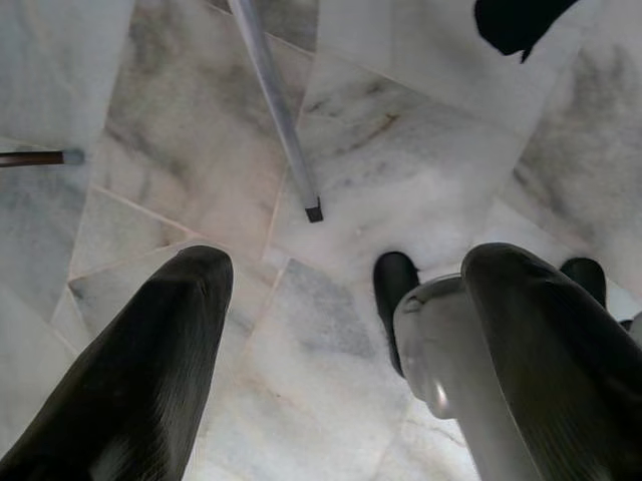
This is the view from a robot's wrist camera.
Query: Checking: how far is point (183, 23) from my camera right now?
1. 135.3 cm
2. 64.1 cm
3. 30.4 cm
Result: 2. 64.1 cm
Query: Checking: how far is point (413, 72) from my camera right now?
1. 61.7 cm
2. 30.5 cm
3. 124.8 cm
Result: 1. 61.7 cm
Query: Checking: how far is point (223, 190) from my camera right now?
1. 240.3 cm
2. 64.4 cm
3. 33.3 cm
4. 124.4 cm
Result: 2. 64.4 cm
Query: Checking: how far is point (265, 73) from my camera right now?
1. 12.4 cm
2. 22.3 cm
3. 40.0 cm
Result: 3. 40.0 cm
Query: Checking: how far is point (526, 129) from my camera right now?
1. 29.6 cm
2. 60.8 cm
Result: 2. 60.8 cm
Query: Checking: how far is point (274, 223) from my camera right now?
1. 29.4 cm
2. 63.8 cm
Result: 2. 63.8 cm
